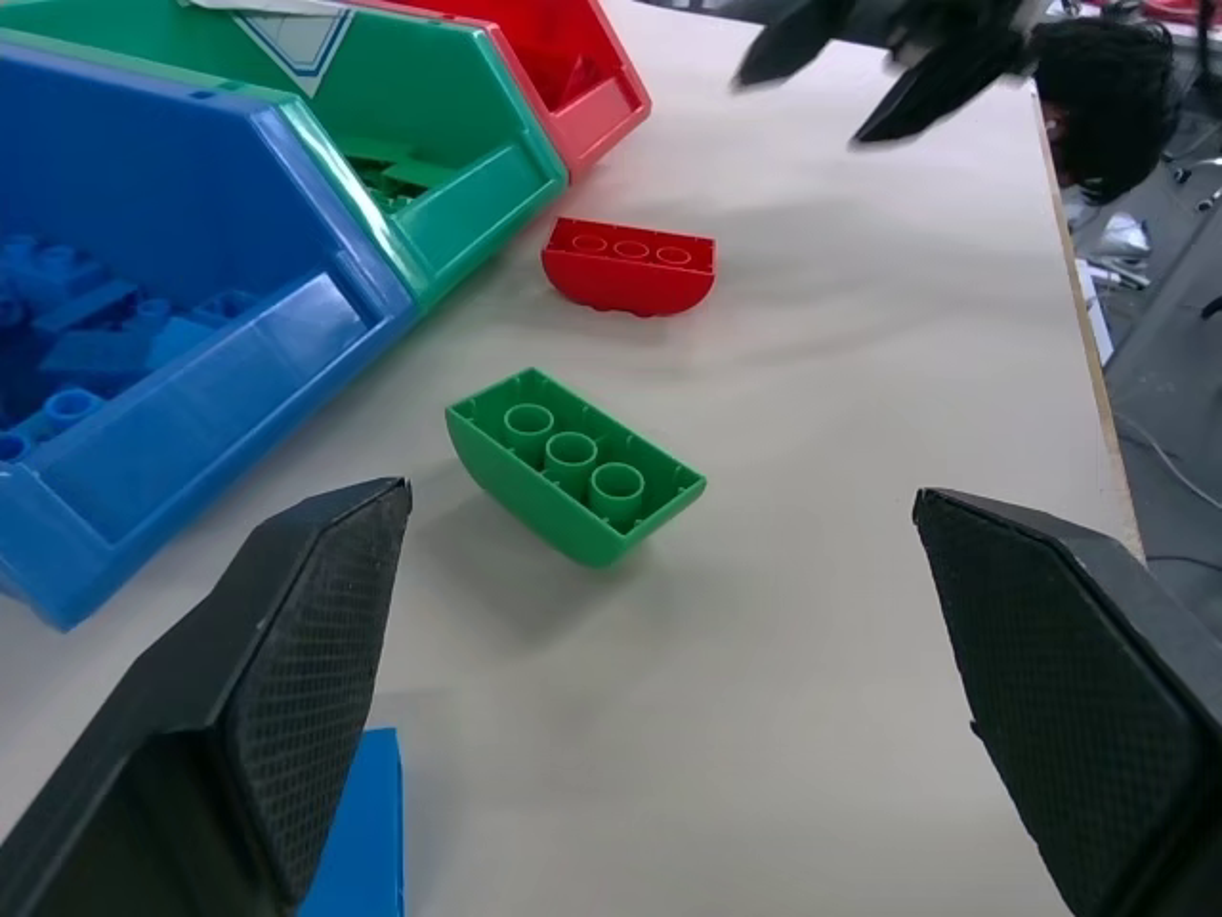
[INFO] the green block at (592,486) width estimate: 1.4 in
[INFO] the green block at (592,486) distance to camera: 7.0 in
